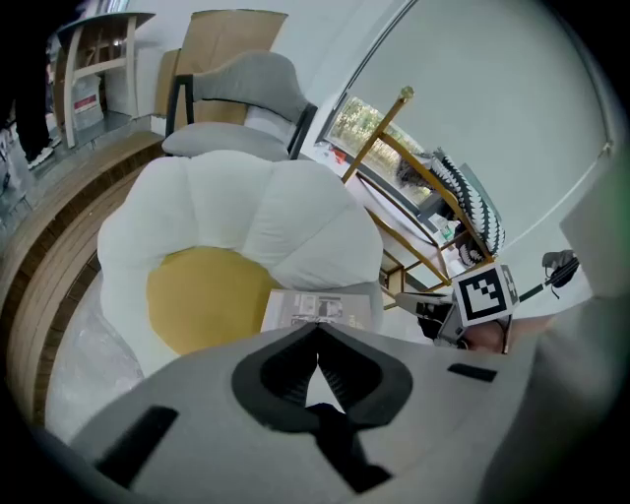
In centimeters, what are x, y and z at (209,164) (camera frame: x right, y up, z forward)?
(-27.6, 22.7, 30.5)

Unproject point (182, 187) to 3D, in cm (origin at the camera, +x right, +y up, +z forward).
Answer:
(-35.2, 17.1, 29.7)

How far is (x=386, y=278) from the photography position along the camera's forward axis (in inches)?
37.77

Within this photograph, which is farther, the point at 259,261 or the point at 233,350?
the point at 259,261

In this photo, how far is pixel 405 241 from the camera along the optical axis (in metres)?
0.49

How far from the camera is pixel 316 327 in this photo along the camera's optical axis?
0.319ft

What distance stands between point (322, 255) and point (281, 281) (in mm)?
168

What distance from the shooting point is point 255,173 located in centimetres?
35.5

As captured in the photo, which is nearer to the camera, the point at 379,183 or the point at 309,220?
the point at 309,220

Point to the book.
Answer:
(320, 308)

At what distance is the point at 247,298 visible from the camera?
38.5 centimetres

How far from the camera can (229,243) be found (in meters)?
0.44

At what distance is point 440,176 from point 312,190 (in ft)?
1.33

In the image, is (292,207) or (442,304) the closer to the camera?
(442,304)

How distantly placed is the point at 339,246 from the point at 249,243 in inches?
11.03

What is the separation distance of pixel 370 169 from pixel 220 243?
94.2 centimetres

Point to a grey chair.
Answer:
(231, 103)

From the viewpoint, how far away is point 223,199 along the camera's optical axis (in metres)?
0.36

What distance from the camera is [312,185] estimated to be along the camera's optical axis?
384 mm
